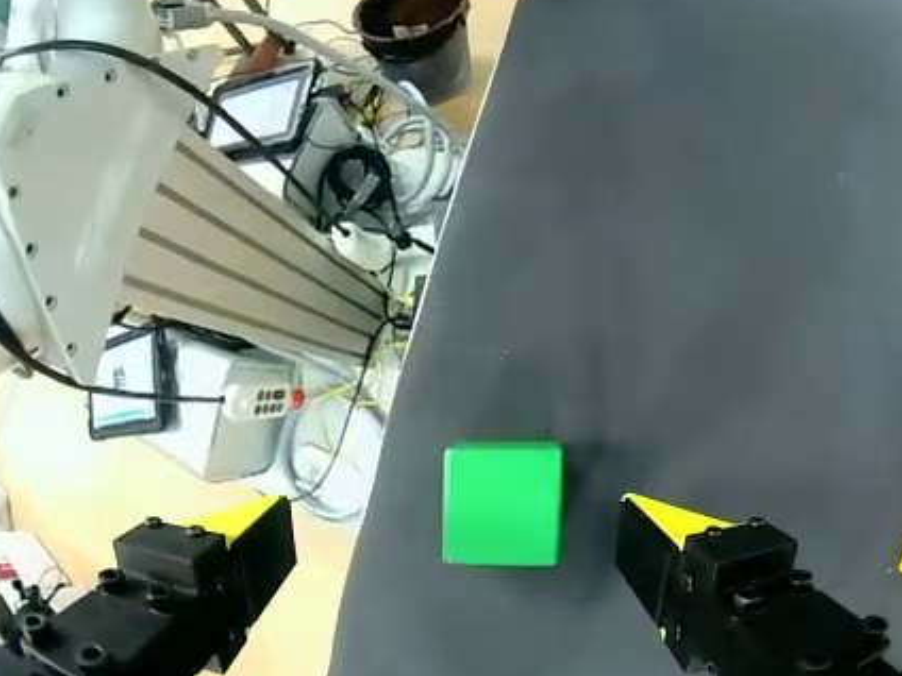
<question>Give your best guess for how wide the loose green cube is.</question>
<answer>1.1 inches.</answer>
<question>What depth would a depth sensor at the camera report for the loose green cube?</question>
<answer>4.0 inches.</answer>
